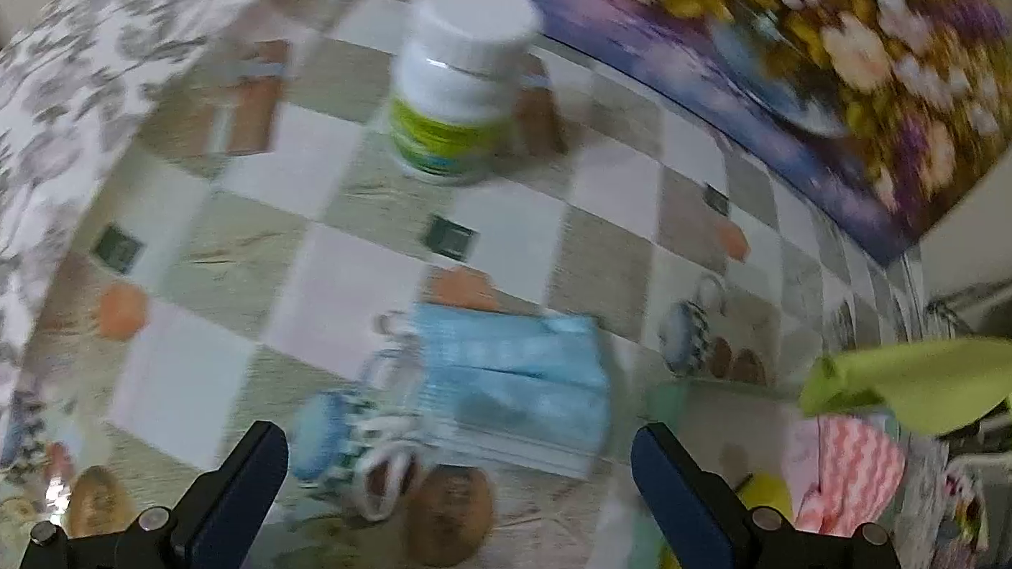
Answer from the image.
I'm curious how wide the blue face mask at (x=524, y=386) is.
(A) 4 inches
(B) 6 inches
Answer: A
